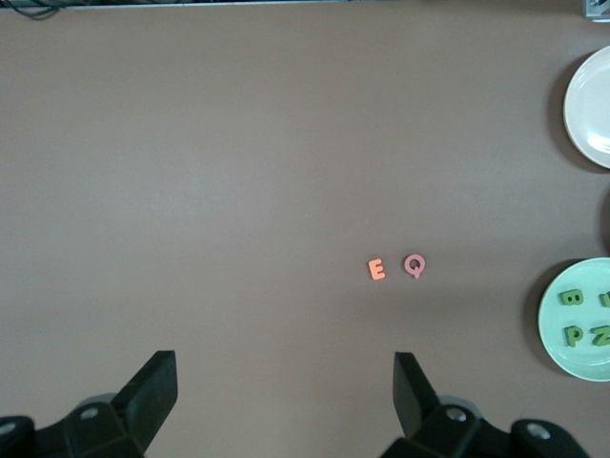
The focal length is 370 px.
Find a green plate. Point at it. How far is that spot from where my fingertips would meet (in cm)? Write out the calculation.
Where the fingertips would meet: pixel (284, 372), depth ≈ 16.4 cm
Green plate: pixel (575, 304), depth ≈ 60.4 cm
Ahead = object depth - fingertip depth = 60.4 - 16.4 = 44.0 cm
Right of the fingertips ≈ 45.1 cm
Down from the fingertips ≈ 5.6 cm
Total distance = √(ahead² + right² + down²) = √(44.0² + 45.1² + 5.6²) = 63.3 cm
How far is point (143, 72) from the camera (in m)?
0.608
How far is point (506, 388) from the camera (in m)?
0.617
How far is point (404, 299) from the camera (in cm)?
61.4
